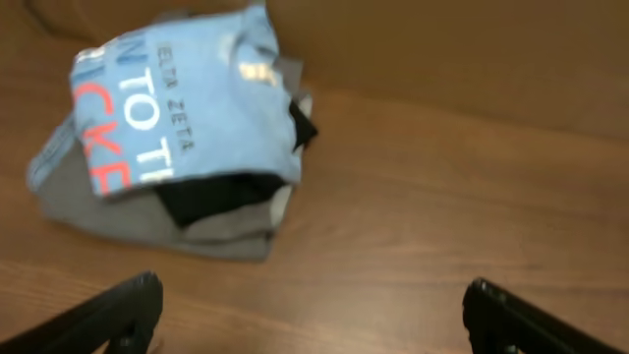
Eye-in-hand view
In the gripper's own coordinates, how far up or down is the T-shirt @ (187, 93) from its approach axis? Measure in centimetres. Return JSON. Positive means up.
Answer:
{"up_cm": 0.3}
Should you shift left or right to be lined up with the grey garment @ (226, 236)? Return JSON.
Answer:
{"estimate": "left"}
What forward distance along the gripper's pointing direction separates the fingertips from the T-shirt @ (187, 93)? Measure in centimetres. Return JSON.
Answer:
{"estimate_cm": 27.6}
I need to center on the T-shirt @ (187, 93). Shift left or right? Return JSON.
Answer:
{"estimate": "left"}
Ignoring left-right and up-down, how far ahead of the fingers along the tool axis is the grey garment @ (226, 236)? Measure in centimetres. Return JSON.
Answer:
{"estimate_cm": 21.4}
